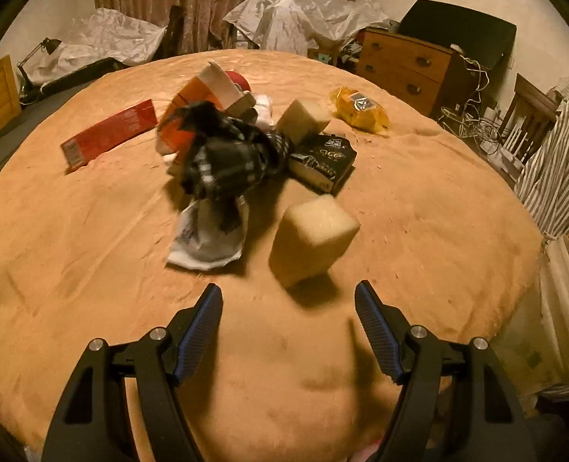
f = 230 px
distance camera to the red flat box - 0.190 m
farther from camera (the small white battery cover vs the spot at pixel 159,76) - can't see any small white battery cover
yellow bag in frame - yes
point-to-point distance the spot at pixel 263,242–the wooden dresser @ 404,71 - 1.415 m
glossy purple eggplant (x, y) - not in frame
